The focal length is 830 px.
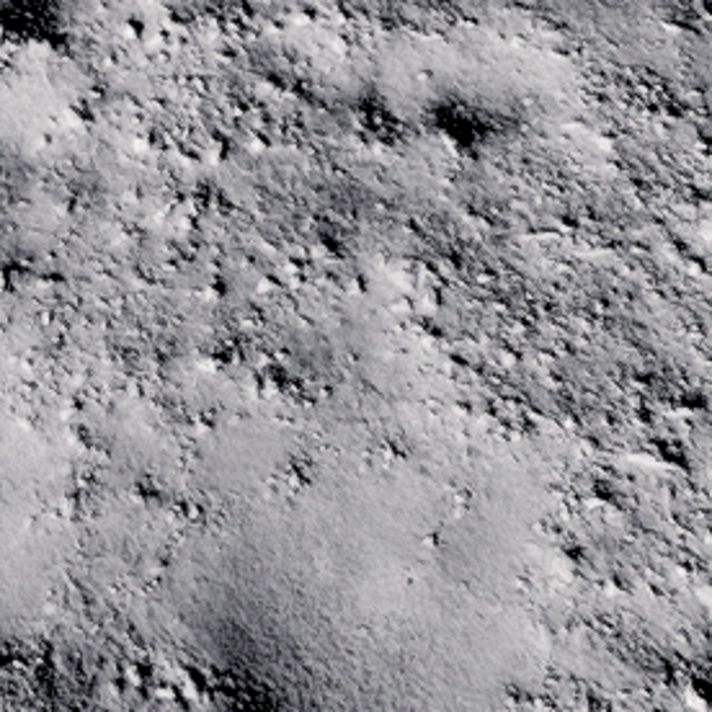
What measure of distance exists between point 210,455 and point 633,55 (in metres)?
2.61

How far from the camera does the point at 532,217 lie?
12.0 feet

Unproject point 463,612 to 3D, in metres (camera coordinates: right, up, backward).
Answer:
(0.38, -0.90, -2.76)

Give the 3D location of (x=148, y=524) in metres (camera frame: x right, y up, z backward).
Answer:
(-0.77, -0.66, -3.17)

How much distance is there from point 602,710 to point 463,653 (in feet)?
1.67

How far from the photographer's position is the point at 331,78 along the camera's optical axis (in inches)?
166

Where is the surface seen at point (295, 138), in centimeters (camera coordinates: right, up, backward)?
(-24, 92, -409)

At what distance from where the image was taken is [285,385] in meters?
3.41

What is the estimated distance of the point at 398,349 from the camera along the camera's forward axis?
11.2ft

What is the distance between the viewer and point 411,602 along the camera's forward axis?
281cm

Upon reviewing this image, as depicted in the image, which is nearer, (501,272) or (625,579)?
(625,579)

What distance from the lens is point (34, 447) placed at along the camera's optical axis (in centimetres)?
345

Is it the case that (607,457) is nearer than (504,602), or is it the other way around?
(504,602)

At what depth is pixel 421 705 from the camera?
2605mm

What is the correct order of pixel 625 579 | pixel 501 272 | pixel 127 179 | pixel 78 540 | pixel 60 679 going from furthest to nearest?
pixel 127 179 > pixel 501 272 > pixel 78 540 > pixel 60 679 > pixel 625 579

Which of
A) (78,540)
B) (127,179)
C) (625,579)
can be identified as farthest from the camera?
(127,179)

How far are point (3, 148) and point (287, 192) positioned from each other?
139 cm

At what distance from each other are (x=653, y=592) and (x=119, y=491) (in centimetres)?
204

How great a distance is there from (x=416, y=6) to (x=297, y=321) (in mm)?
1747

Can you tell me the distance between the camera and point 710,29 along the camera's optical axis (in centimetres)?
403

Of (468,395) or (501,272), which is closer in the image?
(468,395)

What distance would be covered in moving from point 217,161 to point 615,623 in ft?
8.90

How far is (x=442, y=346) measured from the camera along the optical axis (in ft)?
11.1
